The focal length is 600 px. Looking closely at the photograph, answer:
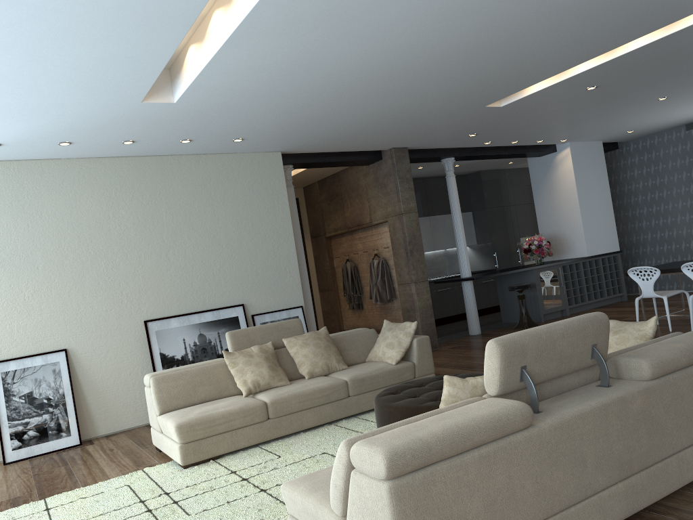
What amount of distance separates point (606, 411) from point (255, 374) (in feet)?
11.0

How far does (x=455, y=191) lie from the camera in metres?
9.76

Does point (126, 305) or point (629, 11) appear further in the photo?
point (126, 305)

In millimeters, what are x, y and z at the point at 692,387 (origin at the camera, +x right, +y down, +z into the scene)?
(1756, 647, 3045)

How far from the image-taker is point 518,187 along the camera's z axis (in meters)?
13.1

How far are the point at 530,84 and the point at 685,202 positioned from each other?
6198 mm

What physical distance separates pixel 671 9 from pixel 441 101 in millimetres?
2333

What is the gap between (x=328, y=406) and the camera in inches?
209

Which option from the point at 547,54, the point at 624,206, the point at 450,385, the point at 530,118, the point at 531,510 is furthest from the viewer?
the point at 624,206

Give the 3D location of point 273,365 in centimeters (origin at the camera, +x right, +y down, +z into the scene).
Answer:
(-68, 97, 552)

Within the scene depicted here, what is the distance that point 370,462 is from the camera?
7.14ft

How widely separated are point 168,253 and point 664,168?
9121mm

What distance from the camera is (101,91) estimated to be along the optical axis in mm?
4627

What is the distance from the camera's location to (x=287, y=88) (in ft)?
17.2

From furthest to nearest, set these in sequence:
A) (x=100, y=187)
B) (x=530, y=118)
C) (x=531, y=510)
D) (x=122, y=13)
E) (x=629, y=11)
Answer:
1. (x=530, y=118)
2. (x=100, y=187)
3. (x=629, y=11)
4. (x=122, y=13)
5. (x=531, y=510)

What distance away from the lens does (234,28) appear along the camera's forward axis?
3885 mm

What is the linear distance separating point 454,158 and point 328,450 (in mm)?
6375

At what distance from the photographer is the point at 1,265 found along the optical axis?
19.8 ft

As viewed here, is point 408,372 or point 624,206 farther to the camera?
point 624,206

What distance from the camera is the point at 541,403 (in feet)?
9.27

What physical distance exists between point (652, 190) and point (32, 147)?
1042 centimetres

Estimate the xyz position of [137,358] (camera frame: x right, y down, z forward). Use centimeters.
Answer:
(-231, 109, 663)

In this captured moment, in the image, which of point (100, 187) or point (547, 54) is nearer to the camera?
point (547, 54)
